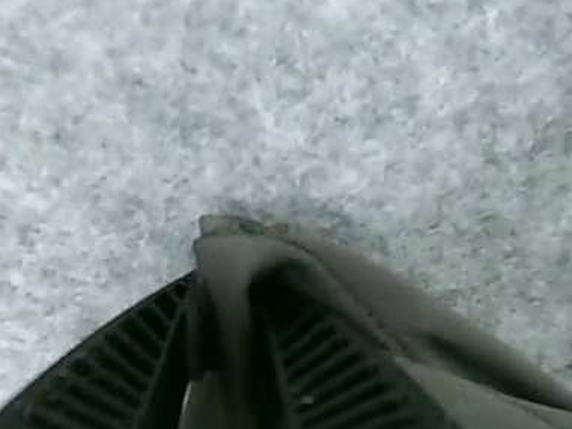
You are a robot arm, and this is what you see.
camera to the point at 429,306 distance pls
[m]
0.130
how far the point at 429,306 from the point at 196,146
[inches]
2.1
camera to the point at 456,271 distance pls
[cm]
12.9
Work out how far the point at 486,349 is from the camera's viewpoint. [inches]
5.3
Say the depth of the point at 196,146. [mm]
116
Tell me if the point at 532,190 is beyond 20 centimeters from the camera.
no
